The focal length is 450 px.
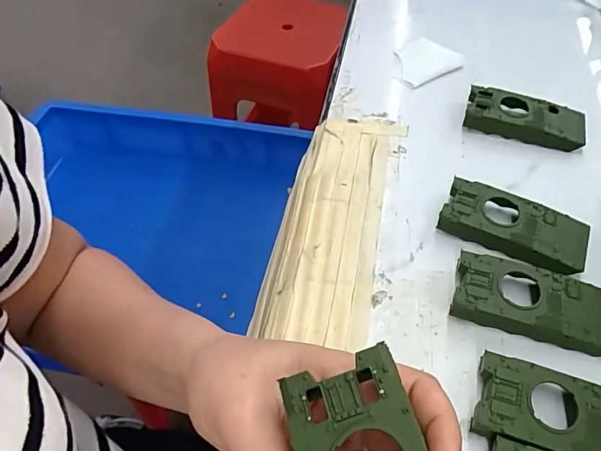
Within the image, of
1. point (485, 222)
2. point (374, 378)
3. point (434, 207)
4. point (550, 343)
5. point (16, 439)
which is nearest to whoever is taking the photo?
point (374, 378)

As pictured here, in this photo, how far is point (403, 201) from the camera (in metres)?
0.35

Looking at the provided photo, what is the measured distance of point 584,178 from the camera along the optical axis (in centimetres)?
36.2

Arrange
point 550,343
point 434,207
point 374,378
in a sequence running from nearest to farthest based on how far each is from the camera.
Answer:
1. point 374,378
2. point 550,343
3. point 434,207

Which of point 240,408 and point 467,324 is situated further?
point 467,324

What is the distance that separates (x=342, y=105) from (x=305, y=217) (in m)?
0.15

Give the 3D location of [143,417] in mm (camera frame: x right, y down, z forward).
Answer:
(-160, 200, 471)

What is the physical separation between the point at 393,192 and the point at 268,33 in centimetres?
82.2

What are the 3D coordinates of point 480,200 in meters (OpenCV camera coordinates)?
(0.134, -0.019, 0.323)

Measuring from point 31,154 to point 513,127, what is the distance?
364 mm

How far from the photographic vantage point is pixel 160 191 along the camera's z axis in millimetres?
695

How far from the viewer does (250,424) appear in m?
0.17

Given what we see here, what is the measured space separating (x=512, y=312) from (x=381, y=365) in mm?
142

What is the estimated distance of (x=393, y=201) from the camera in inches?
13.97

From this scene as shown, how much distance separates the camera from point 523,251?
300 millimetres

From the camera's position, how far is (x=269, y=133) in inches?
25.79

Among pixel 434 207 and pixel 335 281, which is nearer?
pixel 335 281

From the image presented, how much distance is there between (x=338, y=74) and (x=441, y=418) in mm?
383

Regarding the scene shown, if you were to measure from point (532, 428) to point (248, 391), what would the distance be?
0.510ft

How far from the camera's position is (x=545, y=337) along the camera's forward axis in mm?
264

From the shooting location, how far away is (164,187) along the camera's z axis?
0.69m

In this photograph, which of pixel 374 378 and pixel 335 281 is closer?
pixel 374 378

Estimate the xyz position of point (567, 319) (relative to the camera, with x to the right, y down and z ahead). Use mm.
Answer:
(168, 59, 262)
